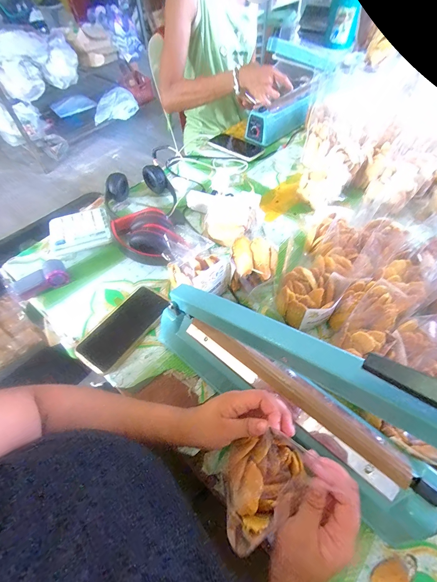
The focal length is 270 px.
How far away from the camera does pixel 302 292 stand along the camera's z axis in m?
0.45

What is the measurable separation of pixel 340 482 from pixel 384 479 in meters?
0.08

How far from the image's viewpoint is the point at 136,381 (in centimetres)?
42.8

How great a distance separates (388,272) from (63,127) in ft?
7.31

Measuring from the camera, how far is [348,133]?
0.73m

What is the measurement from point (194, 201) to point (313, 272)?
1.114ft

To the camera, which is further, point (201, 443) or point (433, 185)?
point (433, 185)

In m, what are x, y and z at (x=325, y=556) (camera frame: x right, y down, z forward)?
(0.092, 0.229, 0.235)

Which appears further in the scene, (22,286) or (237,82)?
(237,82)

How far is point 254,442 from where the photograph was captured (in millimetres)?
303

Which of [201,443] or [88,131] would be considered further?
[88,131]

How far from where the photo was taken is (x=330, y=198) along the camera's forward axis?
0.64 metres

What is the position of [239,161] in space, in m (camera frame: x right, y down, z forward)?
(0.059, -0.369, 0.776)

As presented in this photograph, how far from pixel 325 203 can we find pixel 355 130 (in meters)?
0.26

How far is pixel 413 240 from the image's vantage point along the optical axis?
0.49 m

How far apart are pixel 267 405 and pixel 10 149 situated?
2.30 m

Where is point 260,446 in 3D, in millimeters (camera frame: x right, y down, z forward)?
(47, 171, 301)

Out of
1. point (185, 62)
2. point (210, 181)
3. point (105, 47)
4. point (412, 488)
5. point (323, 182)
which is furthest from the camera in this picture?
point (105, 47)

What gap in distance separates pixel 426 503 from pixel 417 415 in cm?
14.7

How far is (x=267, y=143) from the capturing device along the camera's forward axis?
834 mm

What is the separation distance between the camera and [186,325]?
40.4 cm

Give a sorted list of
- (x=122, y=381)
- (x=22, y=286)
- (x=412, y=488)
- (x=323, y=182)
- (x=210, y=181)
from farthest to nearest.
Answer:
(x=210, y=181), (x=323, y=182), (x=22, y=286), (x=122, y=381), (x=412, y=488)

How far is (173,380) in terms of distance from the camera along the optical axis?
16.84 inches
